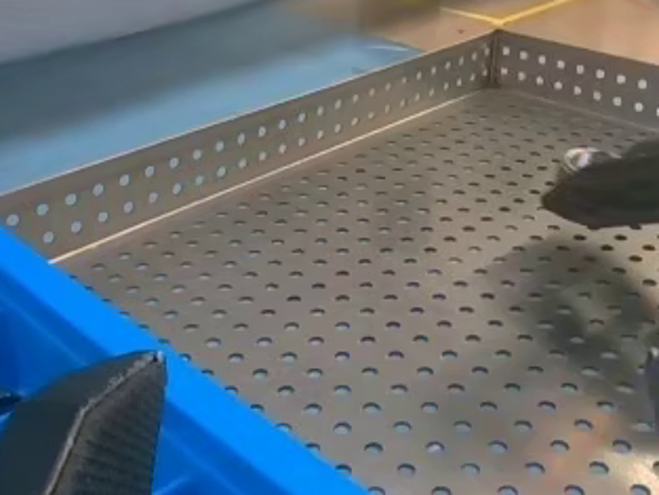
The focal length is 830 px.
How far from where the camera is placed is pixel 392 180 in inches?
18.38

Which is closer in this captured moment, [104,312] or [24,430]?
[24,430]

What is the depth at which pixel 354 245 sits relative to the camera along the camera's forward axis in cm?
40.0

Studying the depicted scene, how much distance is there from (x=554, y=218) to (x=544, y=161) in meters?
0.075

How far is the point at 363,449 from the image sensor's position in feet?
0.893

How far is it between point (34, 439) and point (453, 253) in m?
0.326

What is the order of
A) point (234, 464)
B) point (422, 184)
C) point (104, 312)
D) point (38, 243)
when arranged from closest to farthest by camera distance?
point (234, 464) < point (104, 312) < point (38, 243) < point (422, 184)

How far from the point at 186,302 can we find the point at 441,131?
0.785 feet

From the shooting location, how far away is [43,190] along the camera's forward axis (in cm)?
38.3

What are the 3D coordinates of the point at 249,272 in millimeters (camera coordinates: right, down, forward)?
(-36, 12, 380)

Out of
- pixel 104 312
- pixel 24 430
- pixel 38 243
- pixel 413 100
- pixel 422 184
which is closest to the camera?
pixel 24 430

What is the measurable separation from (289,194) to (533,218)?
0.129m

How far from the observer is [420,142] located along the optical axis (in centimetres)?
51.8

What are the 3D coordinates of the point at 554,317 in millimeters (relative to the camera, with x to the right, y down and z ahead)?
(93, 29, 340)

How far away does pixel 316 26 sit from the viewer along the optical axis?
29.14 inches

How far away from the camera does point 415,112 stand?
0.558 m

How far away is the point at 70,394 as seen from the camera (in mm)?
86

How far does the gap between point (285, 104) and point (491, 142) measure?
134 millimetres

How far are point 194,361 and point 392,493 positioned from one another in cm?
10.3

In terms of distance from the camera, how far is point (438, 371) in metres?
0.309

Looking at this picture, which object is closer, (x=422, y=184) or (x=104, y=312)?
(x=104, y=312)

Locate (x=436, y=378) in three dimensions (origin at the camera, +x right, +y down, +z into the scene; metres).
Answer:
(0.040, 0.049, 0.306)

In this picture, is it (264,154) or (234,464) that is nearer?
(234,464)
